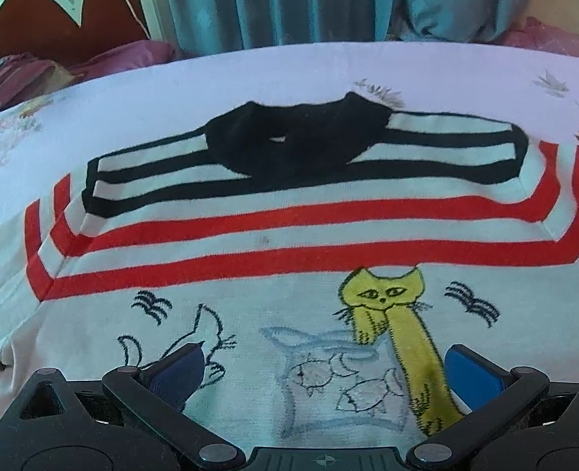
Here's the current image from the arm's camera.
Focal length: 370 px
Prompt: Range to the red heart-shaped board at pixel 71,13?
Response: About 1.140 meters.

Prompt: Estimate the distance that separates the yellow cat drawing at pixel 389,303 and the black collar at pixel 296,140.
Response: About 0.152 meters.

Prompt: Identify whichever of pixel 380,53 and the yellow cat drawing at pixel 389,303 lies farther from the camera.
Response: Pixel 380,53.

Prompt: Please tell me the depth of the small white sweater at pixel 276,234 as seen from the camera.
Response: About 0.215 meters.

